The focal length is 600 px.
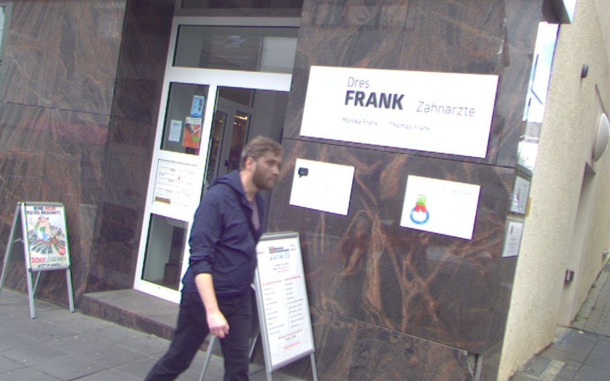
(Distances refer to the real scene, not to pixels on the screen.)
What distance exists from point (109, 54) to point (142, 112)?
63 centimetres

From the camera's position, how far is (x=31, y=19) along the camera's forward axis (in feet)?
21.1

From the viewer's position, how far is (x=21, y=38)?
6.53 m

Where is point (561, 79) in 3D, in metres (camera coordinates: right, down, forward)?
(2.04, -0.85, 4.87)

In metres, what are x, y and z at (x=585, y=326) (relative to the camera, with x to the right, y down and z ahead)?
(4.29, 2.01, 9.26)

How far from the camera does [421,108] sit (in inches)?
167

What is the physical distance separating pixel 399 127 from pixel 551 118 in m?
1.29

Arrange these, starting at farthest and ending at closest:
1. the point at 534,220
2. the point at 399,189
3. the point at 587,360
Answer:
the point at 587,360 → the point at 534,220 → the point at 399,189

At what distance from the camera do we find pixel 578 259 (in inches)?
353

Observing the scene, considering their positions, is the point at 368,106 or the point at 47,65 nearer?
the point at 368,106

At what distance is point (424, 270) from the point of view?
4132 millimetres

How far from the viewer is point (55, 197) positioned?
6.11 meters

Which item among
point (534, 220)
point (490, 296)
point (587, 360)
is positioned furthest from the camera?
point (587, 360)

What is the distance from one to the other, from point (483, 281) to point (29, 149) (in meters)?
4.87

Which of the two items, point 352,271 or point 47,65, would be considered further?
point 47,65

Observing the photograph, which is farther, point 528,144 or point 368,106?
point 368,106

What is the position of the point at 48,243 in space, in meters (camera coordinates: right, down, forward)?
(-2.46, 0.49, 5.68)

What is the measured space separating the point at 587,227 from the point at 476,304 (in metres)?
5.80

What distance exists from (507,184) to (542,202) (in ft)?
4.29

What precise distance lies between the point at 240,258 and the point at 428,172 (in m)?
1.67

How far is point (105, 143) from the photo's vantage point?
19.0 ft

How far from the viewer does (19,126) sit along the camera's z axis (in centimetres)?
647

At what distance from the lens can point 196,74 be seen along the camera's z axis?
6162 mm
